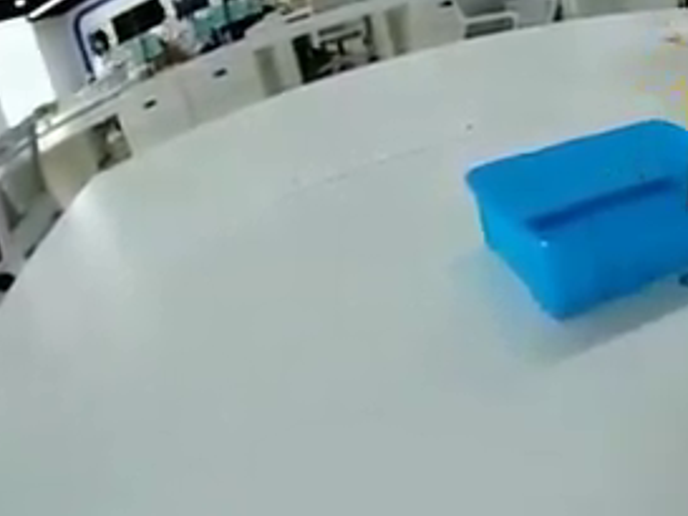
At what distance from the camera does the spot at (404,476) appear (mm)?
About 227 mm
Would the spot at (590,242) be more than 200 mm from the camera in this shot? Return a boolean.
True
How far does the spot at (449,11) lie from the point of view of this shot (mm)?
About 2294 mm
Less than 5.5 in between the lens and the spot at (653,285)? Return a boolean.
False
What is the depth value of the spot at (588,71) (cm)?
About 65.3 cm
